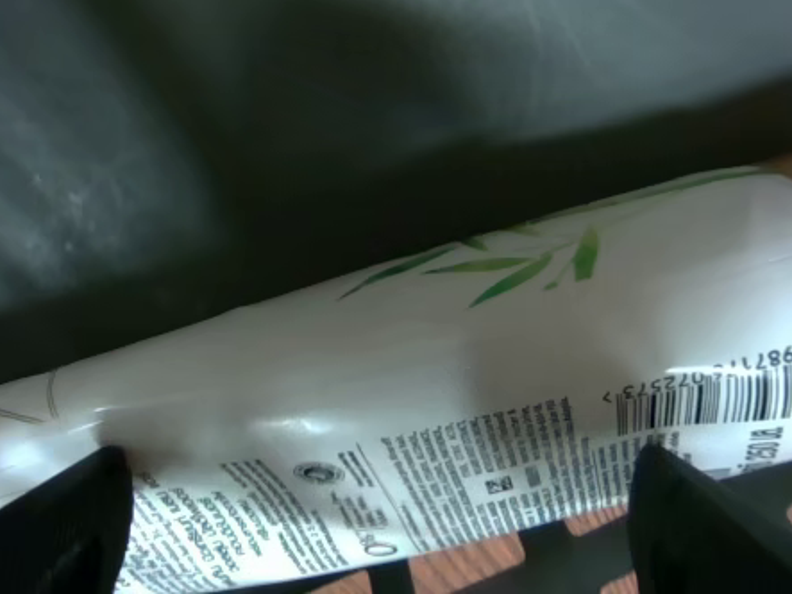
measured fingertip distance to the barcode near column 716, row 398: 5.6 cm
